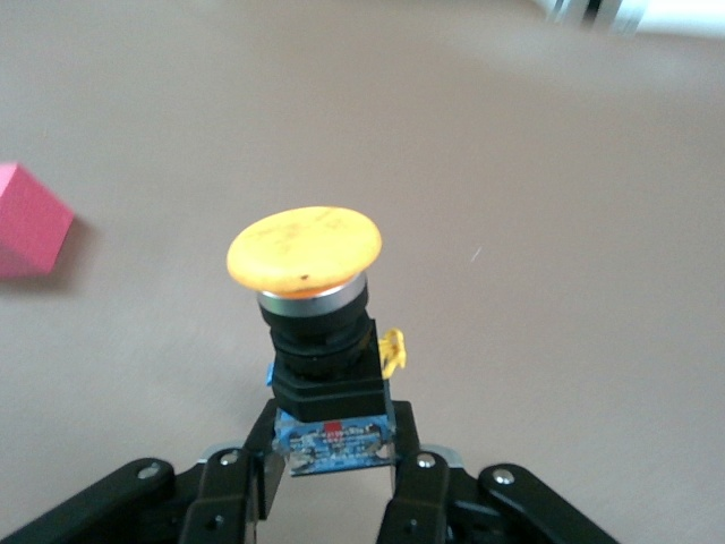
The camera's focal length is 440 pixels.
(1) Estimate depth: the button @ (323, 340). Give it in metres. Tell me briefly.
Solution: Roughly 0.110 m from the viewpoint.
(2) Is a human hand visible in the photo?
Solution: No, none is visible.
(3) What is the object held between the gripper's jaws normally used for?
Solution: It is normally pressed by hand to operate or stop a machine.
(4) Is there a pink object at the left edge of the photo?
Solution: Yes, there is.
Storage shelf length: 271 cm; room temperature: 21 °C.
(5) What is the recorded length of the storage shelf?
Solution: 271 cm
